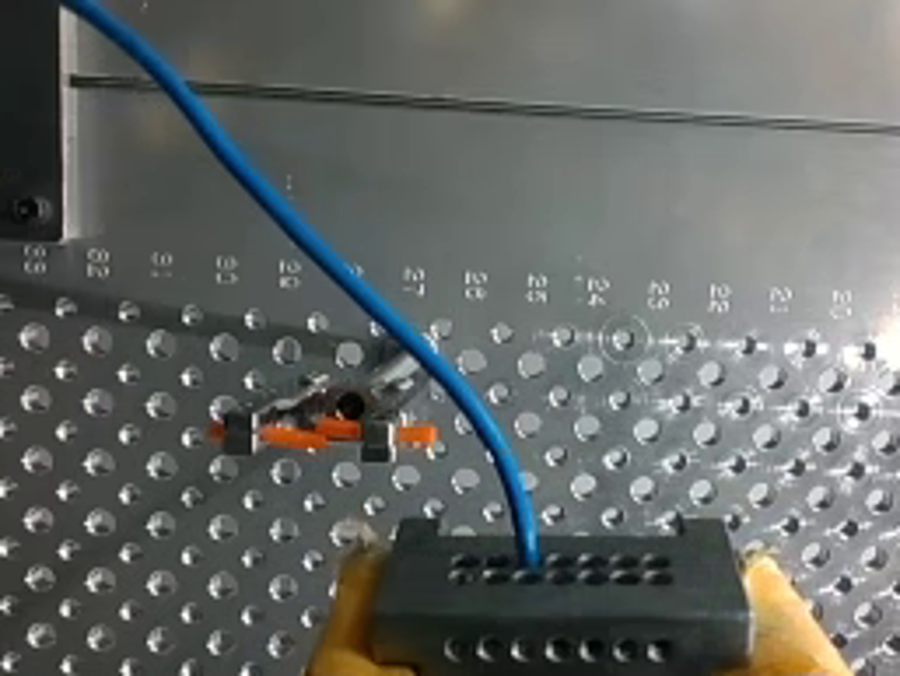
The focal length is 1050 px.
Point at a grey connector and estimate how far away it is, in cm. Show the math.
Pixel: (562, 597)
Edges: (372, 609), (747, 609)
Size in pixels = 747 − 372 = 375 px
Actual size ≈ 4.2 cm
Distance from the camera = focal length × actual size ÷ size in pixels = 1050 × 4.2 ÷ 375 = 11.8 cm
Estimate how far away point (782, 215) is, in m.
0.34
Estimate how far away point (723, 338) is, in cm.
34.7
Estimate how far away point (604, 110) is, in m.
0.33
